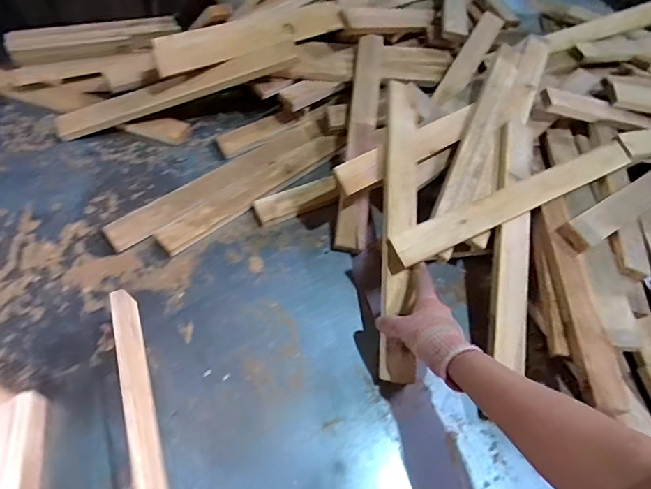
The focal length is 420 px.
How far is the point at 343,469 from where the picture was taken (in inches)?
22.17

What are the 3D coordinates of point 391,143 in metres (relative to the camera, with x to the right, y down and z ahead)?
(0.108, -0.167, 0.707)

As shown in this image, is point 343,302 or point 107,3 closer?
point 343,302

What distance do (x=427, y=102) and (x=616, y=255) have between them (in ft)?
1.478

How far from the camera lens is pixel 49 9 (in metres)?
1.335

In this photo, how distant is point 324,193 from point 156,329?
372 millimetres

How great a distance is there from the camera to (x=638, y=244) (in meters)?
0.758

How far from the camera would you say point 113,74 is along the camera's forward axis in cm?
85.6

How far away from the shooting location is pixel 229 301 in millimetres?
669

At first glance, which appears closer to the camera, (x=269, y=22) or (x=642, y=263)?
(x=642, y=263)

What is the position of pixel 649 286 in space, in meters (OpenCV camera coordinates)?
(0.574, 0.075, 0.773)

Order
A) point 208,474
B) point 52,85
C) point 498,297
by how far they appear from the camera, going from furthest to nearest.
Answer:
point 52,85 > point 498,297 > point 208,474

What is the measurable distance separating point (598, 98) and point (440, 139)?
44.2 cm

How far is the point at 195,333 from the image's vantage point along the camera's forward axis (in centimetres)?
63.4

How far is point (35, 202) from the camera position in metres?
0.735

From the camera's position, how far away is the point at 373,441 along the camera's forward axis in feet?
1.912

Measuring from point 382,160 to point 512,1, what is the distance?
1.693 metres

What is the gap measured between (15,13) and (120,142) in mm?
931

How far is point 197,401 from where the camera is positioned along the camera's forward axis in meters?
0.577

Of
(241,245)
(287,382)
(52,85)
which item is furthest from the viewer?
(52,85)

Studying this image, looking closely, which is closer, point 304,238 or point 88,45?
point 304,238

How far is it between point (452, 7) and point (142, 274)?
3.080 ft

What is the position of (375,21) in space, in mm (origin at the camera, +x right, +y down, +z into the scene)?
(134, -605, 1156)
